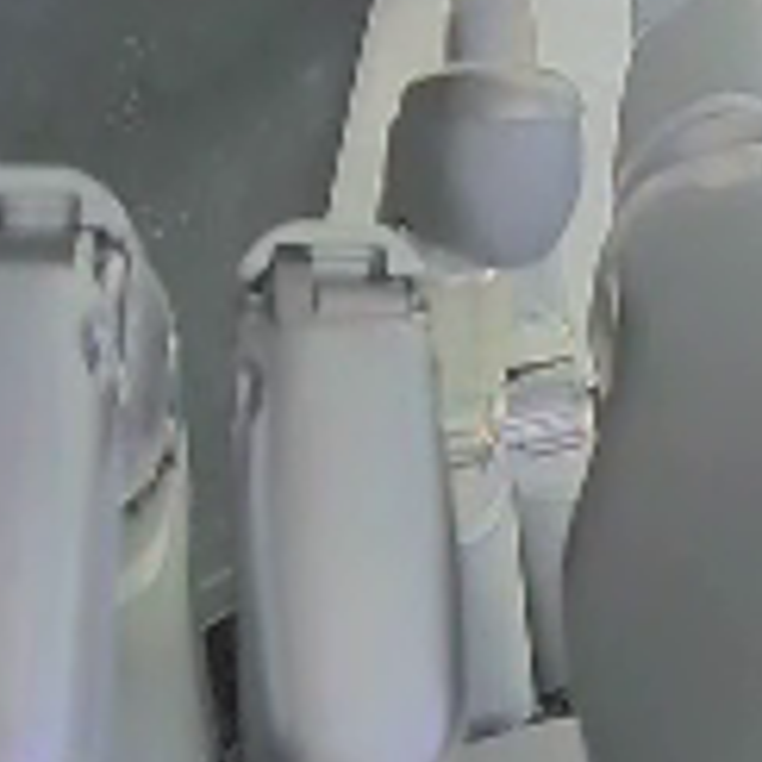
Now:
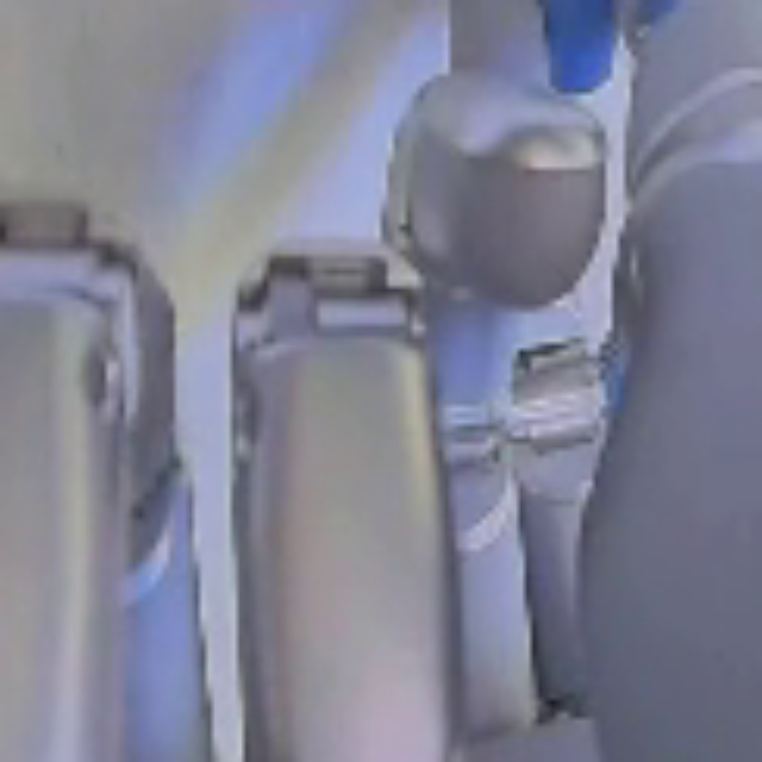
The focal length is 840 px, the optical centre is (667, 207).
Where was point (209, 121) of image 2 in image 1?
out of view
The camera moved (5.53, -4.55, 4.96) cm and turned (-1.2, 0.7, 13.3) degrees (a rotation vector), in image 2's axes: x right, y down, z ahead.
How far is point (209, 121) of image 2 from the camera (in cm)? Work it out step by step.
In image 1: out of view, so can't triangulate
Depth by eye ≈ 11.7 cm
